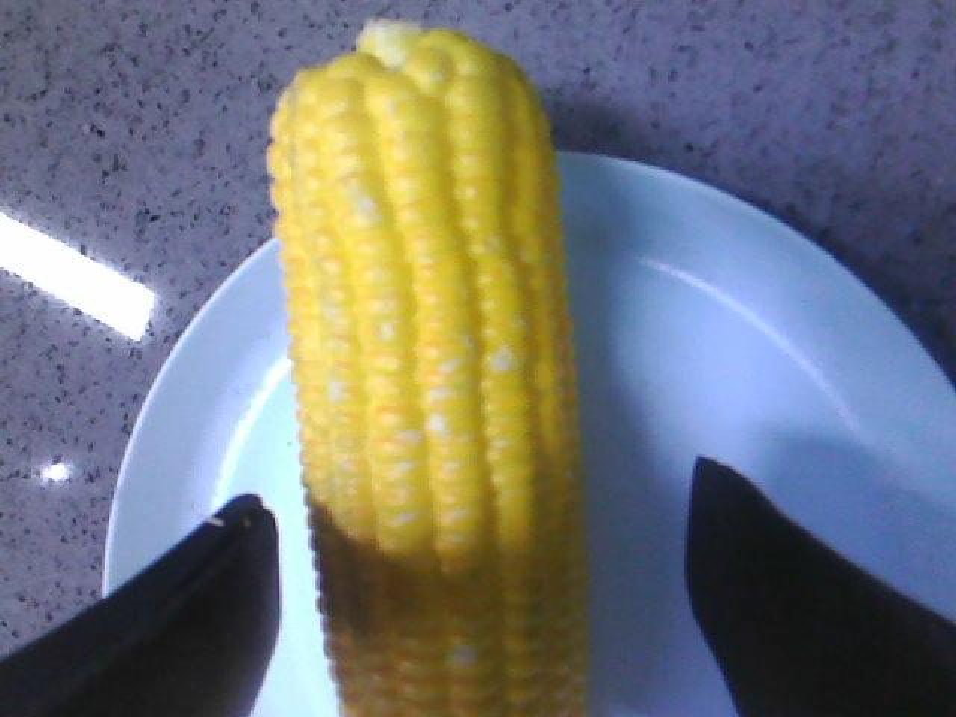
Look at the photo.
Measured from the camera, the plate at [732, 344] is 5.8 inches away.
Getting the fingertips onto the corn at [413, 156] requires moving 0.5 inches to the left, 2.3 inches up and 0.6 inches forward.
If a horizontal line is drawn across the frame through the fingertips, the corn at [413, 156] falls above it.
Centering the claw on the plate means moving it 1.9 inches to the right and 0.7 inches up.
